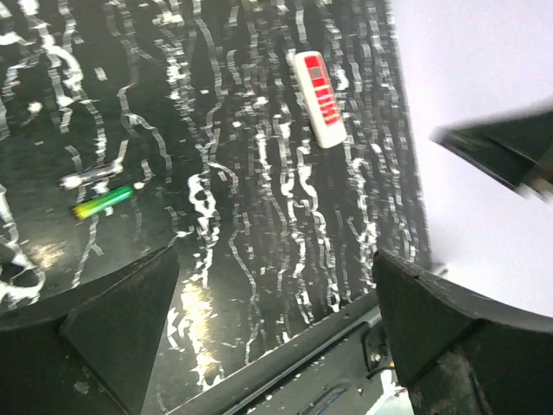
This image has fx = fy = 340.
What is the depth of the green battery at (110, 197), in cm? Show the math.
Actual size ≈ 4.6 cm
Opposite edges: (76, 214), (131, 188)
Size in pixels = √((131 − 76)² + (214 − 188)²) = 61 px
Distance from the camera = focal length × actual size / size in pixels = 340 × 4.6 / 61 = 25.6 cm
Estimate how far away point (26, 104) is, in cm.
23.6
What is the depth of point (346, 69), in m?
0.564
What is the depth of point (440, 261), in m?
0.806
